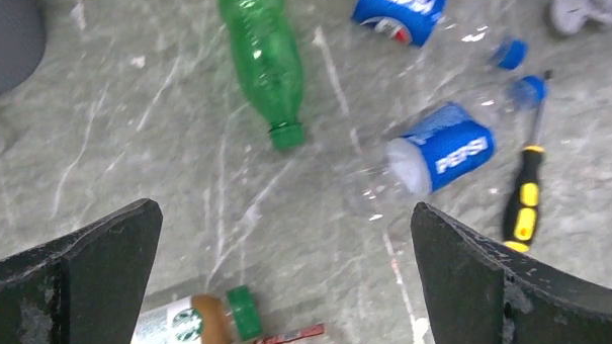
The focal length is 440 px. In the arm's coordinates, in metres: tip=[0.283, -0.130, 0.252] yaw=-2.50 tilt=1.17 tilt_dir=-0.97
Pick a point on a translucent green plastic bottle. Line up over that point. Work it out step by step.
Translucent green plastic bottle: at (251, 0)
Going straight down, the gripper lands at: (266, 253)
Offset right in the picture ≈ -0.022 m
Offset up in the picture ≈ 0.210 m
Picture right, in the arm's axes = (cos(yaw), sin(yaw)) = (cos(-2.50), sin(-2.50)) = (-0.801, -0.598)
Picture up, in the arm's axes = (-sin(yaw), cos(yaw)) = (0.598, -0.801)
Move = offset right · picture right + offset up · picture up = -0.022 · (-0.801, -0.598) + 0.210 · (0.598, -0.801) = (0.143, -0.155) m
New position = tip + move = (0.283, -0.130) + (0.143, -0.155) = (0.426, -0.285) m
Distance to move = √(0.143² + (-0.155)²) = 0.211 m
Lined up already (within 0.02 m)? 0.211 ≥ 0.02, so no
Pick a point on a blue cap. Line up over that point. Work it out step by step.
Blue cap: at (510, 54)
Going straight down, the gripper lands at: (266, 253)
Offset right in the picture ≈ 0.231 m
Offset up in the picture ≈ 0.192 m
Picture right, in the arm's axes = (cos(yaw), sin(yaw)) = (cos(-2.50), sin(-2.50)) = (-0.801, -0.598)
Picture up, in the arm's axes = (-sin(yaw), cos(yaw)) = (0.598, -0.801)
Move = offset right · picture right + offset up · picture up = 0.231 · (-0.801, -0.598) + 0.192 · (0.598, -0.801) = (-0.070, -0.292) m
New position = tip + move = (0.283, -0.130) + (-0.070, -0.292) = (0.213, -0.422) m
Distance to move = √((-0.070)² + (-0.292)²) = 0.300 m
Lined up already (within 0.02 m)? 0.300 ≥ 0.02, so no
